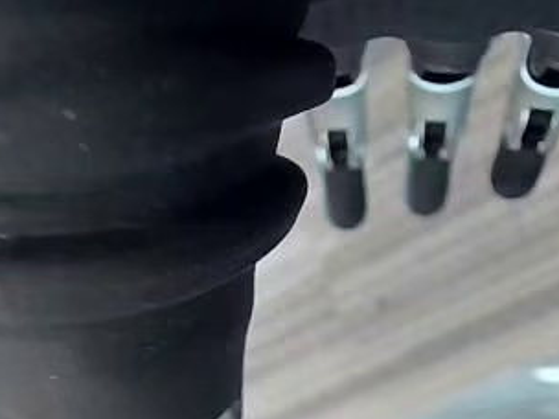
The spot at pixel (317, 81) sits 7 cm from the camera.
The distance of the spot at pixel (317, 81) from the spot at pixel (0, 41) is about 3 cm.
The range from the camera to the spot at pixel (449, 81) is 14 cm.
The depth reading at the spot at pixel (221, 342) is 7 cm.
